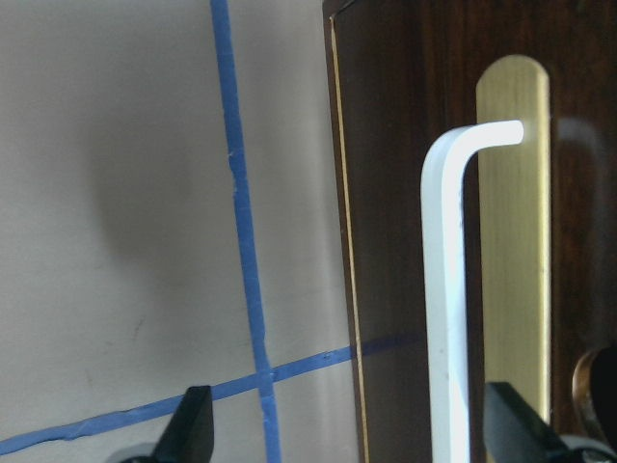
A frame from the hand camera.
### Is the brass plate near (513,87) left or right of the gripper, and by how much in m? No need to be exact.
Right: 0.05 m.

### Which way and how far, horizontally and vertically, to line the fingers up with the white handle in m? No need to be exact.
Right: 0.03 m, then up: 0.08 m.

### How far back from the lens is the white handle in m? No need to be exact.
0.14 m.

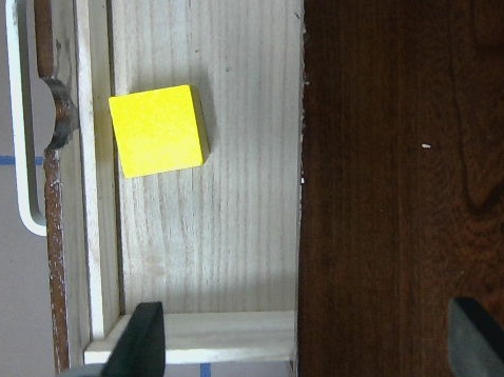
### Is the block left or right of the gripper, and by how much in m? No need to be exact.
Left: 0.08 m.

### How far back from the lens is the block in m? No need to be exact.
0.29 m.

